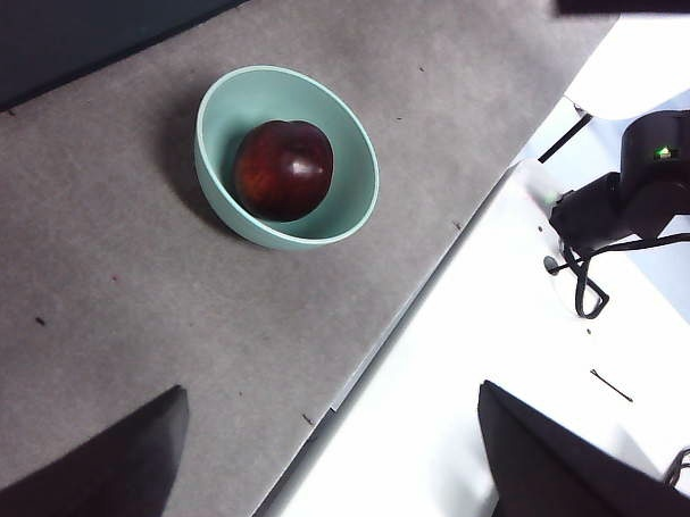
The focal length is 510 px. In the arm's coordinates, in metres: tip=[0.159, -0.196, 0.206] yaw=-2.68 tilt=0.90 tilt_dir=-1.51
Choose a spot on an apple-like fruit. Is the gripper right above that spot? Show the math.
Apple-like fruit: pixel (284, 158)
Spot straight below the gripper: (183, 468)
Gap right in the image ≈ 0.026 m
Gap up in the image ≈ 0.167 m
Image right, in the arm's axes = (cos(yaw), sin(yaw)) = (cos(-2.68), sin(-2.68)) = (-0.895, -0.445)
Image up, in the arm's axes = (-sin(yaw), cos(yaw)) = (0.445, -0.895)
Move = gap right · image right + gap up · image up = 0.026 · (-0.895, -0.445) + 0.167 · (0.445, -0.895) = (0.051, -0.161) m
Goal = tip + move = (0.159, -0.196) + (0.051, -0.161) = (0.210, -0.357) m
Length of the move = √(0.051² + (-0.161)²) = 0.169 m
Lined up (within 0.02 m)? 0.169 ≥ 0.02, so no
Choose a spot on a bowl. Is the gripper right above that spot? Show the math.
Bowl: pixel (254, 96)
Spot straight below the gripper: (183, 468)
Gap right in the image ≈ 0.010 m
Gap up in the image ≈ 0.224 m
Image right, in the arm's axes = (cos(yaw), sin(yaw)) = (cos(-2.68), sin(-2.68)) = (-0.895, -0.445)
Image up, in the arm's axes = (-sin(yaw), cos(yaw)) = (0.445, -0.895)
Move = gap right · image right + gap up · image up = 0.010 · (-0.895, -0.445) + 0.224 · (0.445, -0.895) = (0.091, -0.205) m
Goal = tip + move = (0.159, -0.196) + (0.091, -0.205) = (0.250, -0.401) m
Length of the move = √(0.091² + (-0.205)²) = 0.224 m
Lined up (within 0.02 m)? 0.224 ≥ 0.02, so no
